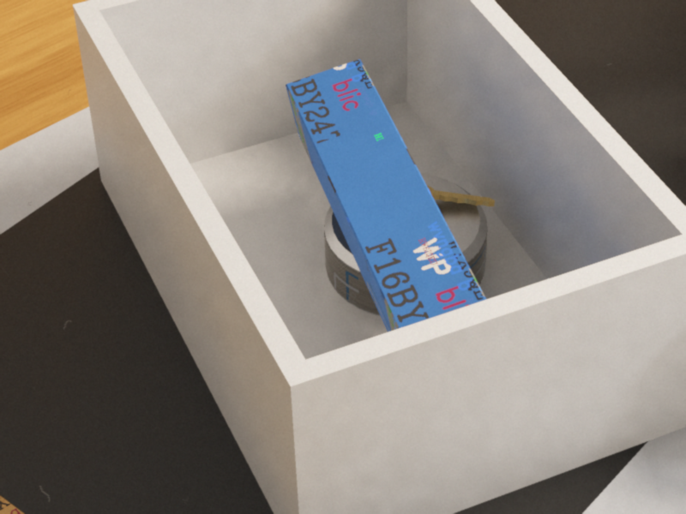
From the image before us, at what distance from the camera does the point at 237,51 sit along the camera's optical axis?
89.1 cm

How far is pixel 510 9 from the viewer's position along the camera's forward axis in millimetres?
1041

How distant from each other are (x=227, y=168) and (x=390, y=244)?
197mm

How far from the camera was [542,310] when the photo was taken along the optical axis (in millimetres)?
673

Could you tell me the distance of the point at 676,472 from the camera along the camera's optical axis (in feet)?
2.48

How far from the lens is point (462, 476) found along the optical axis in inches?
28.53

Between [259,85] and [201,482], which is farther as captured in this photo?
[259,85]

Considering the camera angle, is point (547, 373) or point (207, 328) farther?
point (207, 328)

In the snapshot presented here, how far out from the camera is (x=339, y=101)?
2.722 feet

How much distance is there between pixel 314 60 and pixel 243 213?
0.325ft

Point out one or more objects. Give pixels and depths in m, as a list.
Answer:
- box (380, 199): 0.775 m

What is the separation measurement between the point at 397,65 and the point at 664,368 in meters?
0.29

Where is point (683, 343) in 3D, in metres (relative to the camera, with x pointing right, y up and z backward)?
(0.155, -0.040, -0.731)

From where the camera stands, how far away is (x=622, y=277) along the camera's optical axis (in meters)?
0.68

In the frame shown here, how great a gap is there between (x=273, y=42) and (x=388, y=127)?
0.12 m

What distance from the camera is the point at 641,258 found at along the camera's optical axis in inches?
27.08

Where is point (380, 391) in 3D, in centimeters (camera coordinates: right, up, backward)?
(1.5, -5.6, -66.3)

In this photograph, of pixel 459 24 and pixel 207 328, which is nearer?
pixel 207 328
